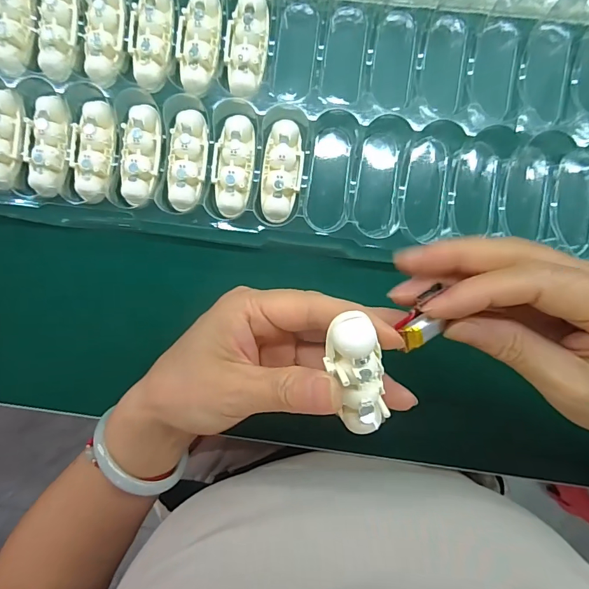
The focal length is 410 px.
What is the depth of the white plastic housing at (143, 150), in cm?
26.6
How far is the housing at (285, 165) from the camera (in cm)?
26.2
